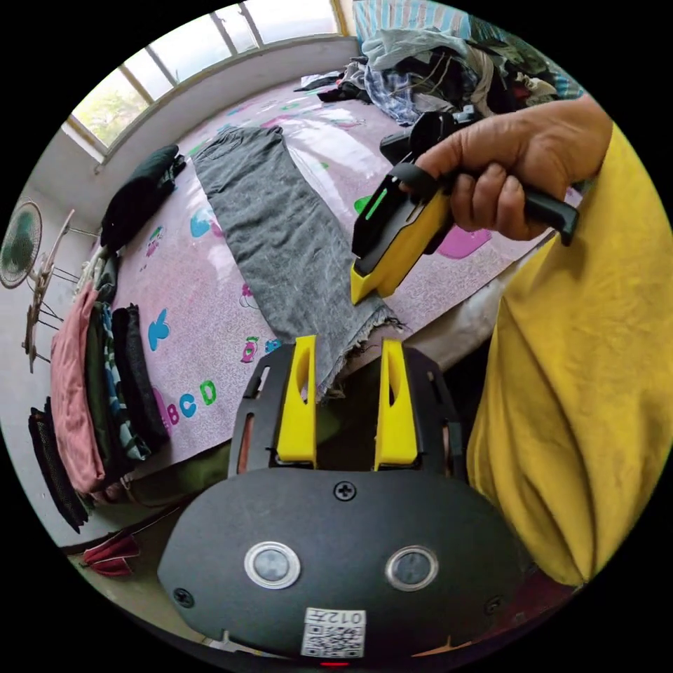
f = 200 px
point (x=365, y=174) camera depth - 12 inches.
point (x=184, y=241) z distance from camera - 14 inches.
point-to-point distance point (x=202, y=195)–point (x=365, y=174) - 18 inches.
